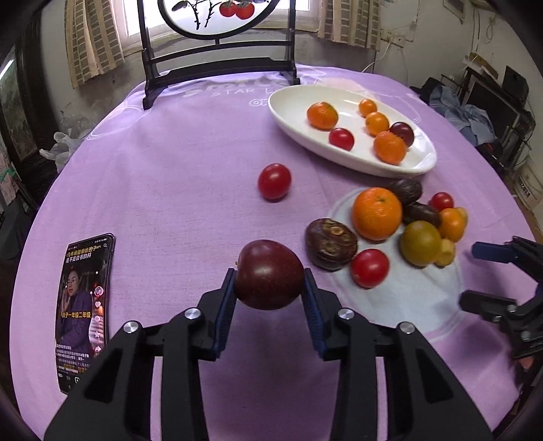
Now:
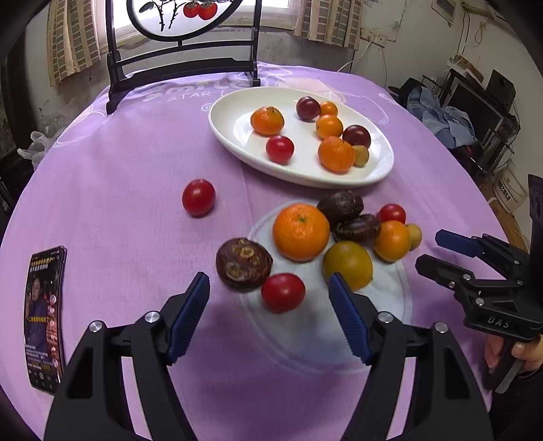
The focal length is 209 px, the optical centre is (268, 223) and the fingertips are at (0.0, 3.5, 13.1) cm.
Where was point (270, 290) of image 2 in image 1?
[360, 266]
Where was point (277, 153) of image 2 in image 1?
[341, 144]
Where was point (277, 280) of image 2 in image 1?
[366, 256]
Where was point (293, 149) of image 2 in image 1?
[353, 141]
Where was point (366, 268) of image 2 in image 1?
[437, 244]
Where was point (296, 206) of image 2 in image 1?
[375, 189]
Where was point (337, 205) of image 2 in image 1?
[405, 189]
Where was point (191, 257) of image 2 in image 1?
[274, 240]
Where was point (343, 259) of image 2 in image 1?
[419, 236]
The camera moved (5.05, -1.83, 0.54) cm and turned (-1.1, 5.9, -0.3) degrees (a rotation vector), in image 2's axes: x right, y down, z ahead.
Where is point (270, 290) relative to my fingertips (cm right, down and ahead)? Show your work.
In image 1: (360, 266)
Lens distortion: too large to triangulate
Depth: about 13.3 cm
Right of the camera: about 0.1 cm
Down from the camera: about 4.5 cm
Offset = (right, down, depth) - fingertips = (0.1, 4.5, 13.3) - (0.0, 3.5, 13.1) = (0.1, 1.0, 0.2) cm
Between the fingers? maybe
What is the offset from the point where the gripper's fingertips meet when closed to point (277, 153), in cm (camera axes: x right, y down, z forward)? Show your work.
In image 1: (341, 144)
Lens distortion: too large to triangulate
Depth: about 21.0 cm
Right of the camera: about 1.0 cm
Down from the camera: about -7.3 cm
Offset = (right, down, depth) - fingertips = (1.0, -7.3, 21.0) - (0.0, 3.5, 13.1) = (1.0, -10.8, 7.9) cm
Between the fingers? no
